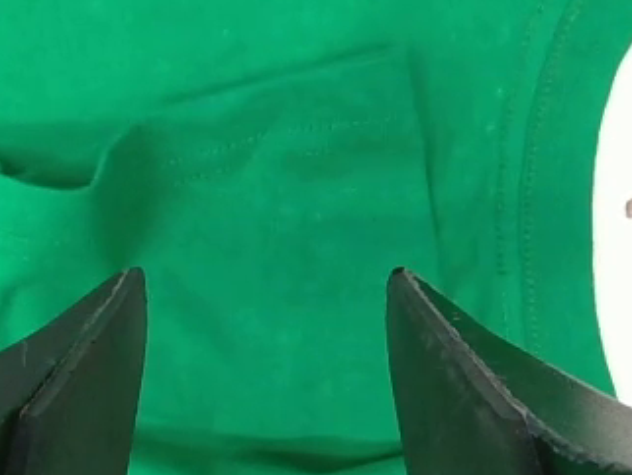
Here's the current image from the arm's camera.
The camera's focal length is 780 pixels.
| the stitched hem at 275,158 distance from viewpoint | 8 inches |
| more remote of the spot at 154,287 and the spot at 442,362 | the spot at 154,287 |
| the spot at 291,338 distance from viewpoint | 9 inches |
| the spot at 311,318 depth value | 9 inches |
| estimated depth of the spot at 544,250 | 8 inches |
